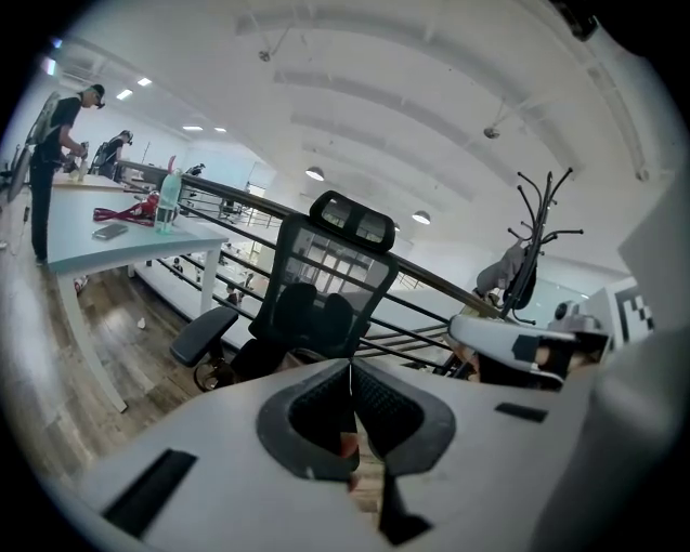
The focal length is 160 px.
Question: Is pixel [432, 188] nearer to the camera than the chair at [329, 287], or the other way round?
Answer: The chair at [329, 287]

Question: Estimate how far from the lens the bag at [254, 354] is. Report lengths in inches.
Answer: 21.9 in

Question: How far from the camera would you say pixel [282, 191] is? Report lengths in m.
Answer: 4.508 m

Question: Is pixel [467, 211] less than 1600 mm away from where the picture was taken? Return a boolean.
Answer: False

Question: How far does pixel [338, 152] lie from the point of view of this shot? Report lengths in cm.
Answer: 387.9 cm

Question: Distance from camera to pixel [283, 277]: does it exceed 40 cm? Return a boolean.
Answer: True

